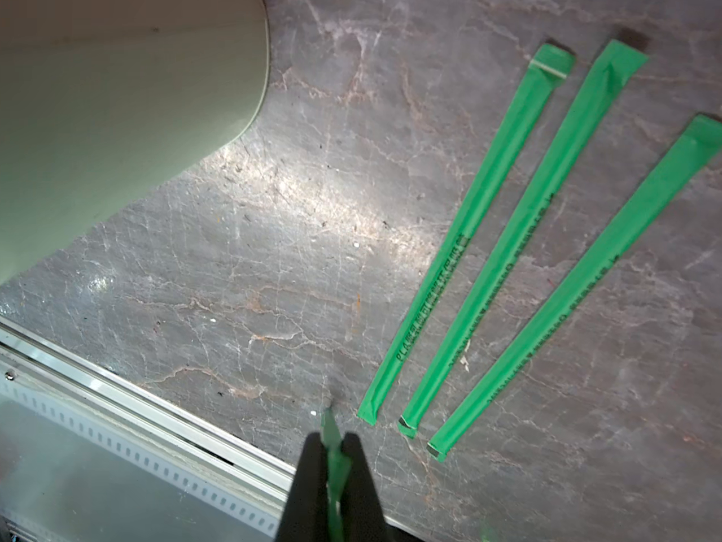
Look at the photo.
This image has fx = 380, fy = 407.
depth order the surface at (108, 503) vs the single straw at pixel (334, 489) - farther	The surface at (108, 503)
depth order the surface at (93, 498) vs the surface at (286, 290) - farther	The surface at (93, 498)
depth order the surface at (477, 220) vs the surface at (183, 251) - farther	The surface at (183, 251)
the surface at (522, 501) depth from viewpoint	29.9 centimetres
the surface at (180, 364) depth	30.4 centimetres
